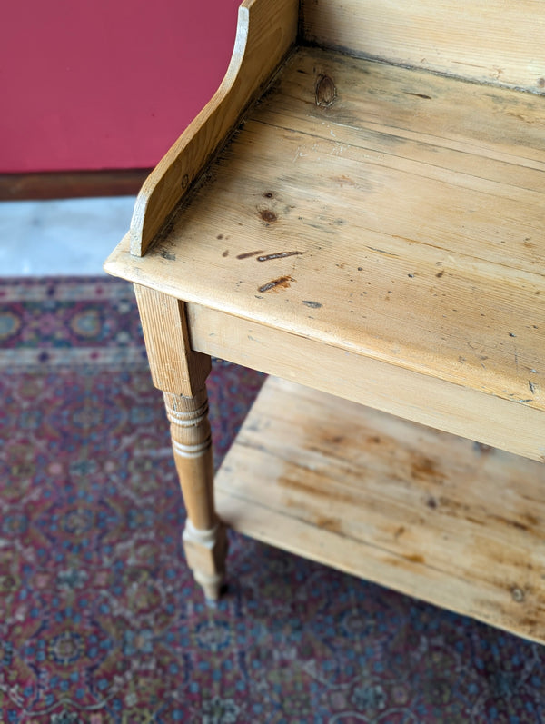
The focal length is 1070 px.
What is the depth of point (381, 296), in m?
1.399
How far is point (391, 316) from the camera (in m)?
1.380
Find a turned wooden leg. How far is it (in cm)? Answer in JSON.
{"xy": [186, 430], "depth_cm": 169.8}
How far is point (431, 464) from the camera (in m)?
2.113
